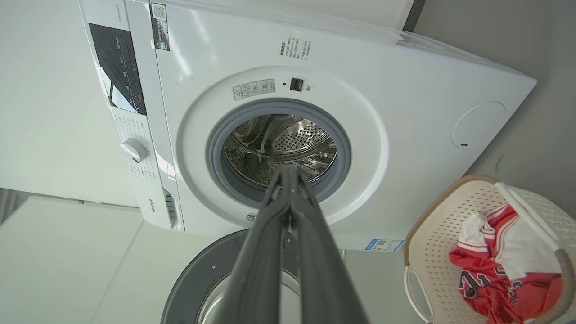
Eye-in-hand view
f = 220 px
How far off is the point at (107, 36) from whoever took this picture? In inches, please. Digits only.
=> 14.1
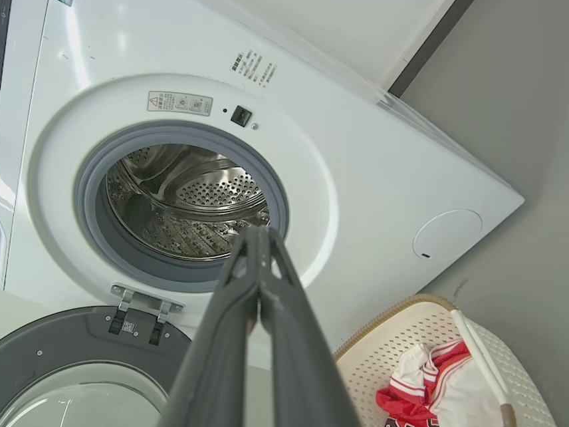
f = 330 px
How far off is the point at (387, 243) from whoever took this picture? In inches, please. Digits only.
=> 22.3
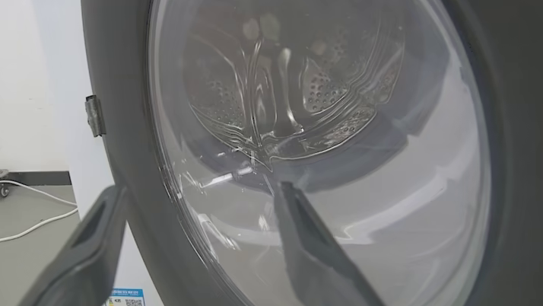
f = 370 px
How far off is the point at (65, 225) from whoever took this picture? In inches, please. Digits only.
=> 36.7
